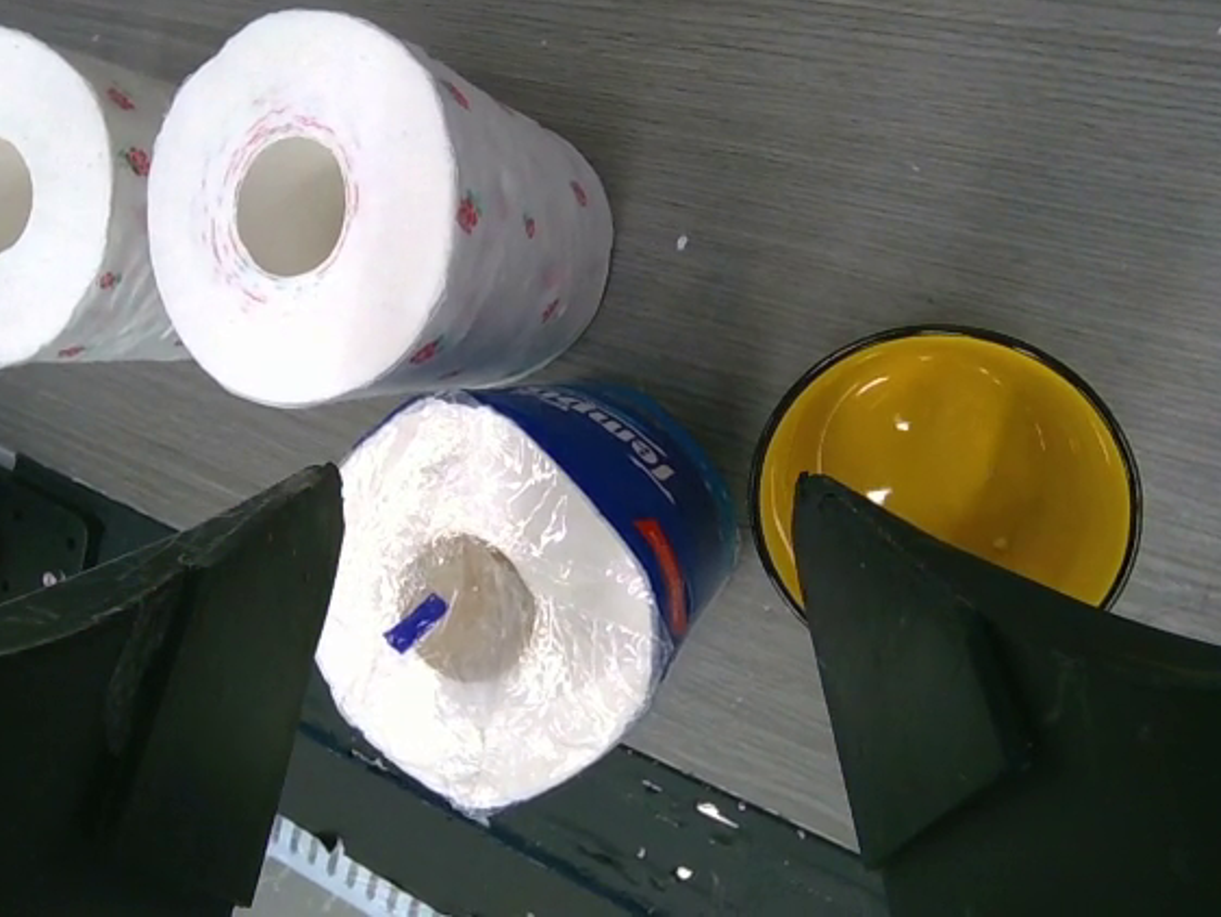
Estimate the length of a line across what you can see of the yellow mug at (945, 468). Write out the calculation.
Actual size ≈ 8.9 cm
Opposite edges: (752, 474), (1134, 463)
Size in pixels = √((1134 - 752)² + (474 - 463)²) = 382 px
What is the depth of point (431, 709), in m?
0.224
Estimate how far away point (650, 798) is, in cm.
32.3
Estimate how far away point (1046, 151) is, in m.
0.265
